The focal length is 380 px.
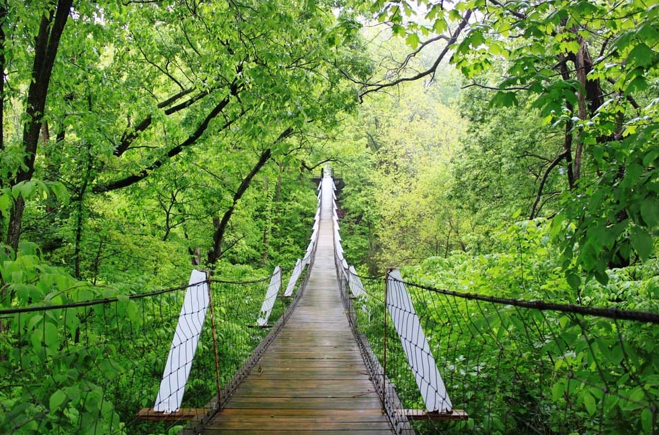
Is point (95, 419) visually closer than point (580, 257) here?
Yes

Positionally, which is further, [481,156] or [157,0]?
[481,156]

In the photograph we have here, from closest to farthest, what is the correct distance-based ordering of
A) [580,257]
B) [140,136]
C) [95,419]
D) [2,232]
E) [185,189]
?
1. [95,419]
2. [580,257]
3. [2,232]
4. [140,136]
5. [185,189]

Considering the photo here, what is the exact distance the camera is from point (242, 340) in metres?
4.90

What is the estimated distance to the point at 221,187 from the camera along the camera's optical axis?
8.47 meters

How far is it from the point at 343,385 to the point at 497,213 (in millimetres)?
7114

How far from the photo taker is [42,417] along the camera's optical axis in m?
1.23

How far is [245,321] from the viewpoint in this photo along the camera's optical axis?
6.51 metres

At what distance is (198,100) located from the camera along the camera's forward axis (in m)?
6.66

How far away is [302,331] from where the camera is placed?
18.1 feet

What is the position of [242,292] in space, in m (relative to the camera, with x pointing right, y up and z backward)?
(-1.76, -1.51, -7.75)

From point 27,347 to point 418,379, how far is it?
268cm

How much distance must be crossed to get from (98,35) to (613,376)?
220 inches

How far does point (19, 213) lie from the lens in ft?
10.9

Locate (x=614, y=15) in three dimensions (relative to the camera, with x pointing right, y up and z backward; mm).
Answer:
(2261, 1602, -3069)

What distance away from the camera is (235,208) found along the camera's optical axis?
1039 centimetres

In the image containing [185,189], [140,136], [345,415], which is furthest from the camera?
[185,189]

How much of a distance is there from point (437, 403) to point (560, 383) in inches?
47.4

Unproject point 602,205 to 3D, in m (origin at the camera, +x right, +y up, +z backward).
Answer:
(1.42, 0.06, -2.01)

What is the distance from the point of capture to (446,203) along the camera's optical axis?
579 inches

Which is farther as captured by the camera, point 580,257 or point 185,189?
point 185,189

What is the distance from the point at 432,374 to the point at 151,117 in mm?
5051

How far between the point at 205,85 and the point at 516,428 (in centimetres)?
535
